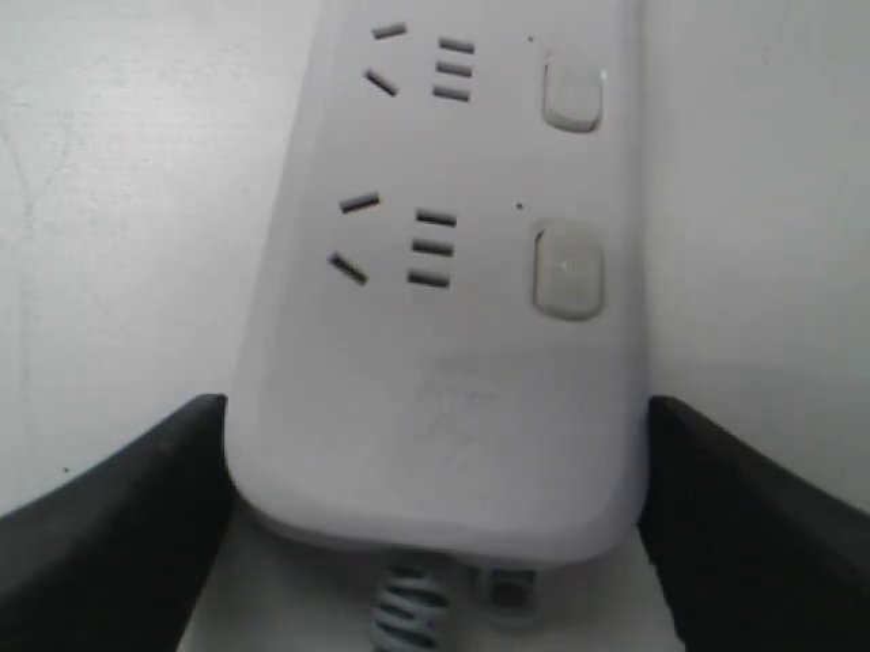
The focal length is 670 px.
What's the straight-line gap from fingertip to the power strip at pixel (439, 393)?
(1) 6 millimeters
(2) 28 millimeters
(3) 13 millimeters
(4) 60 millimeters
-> (2) 28 millimeters
